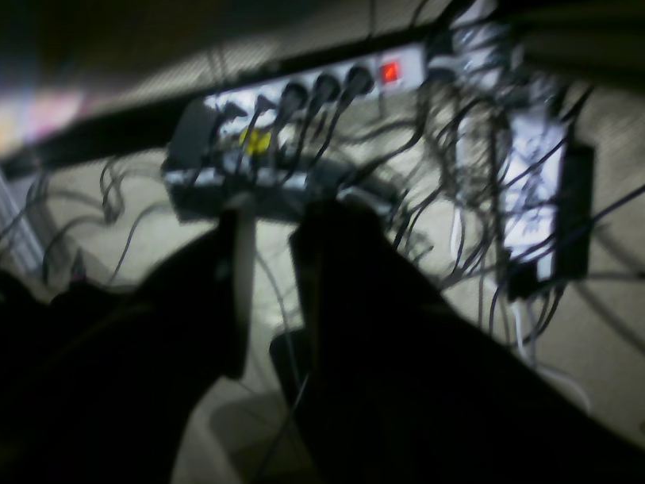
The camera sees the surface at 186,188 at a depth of 73 centimeters.
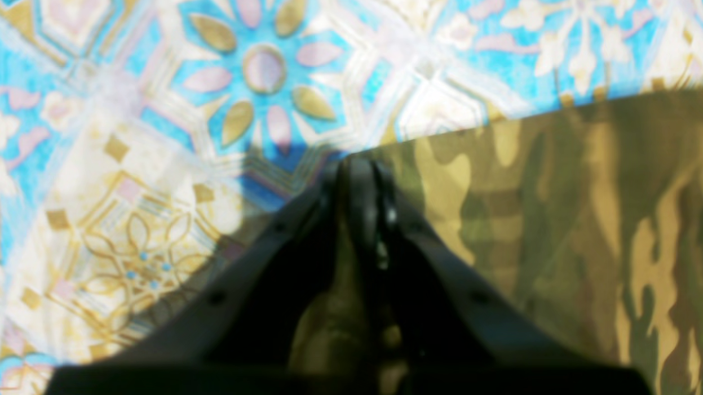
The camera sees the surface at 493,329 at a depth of 6 centimeters.
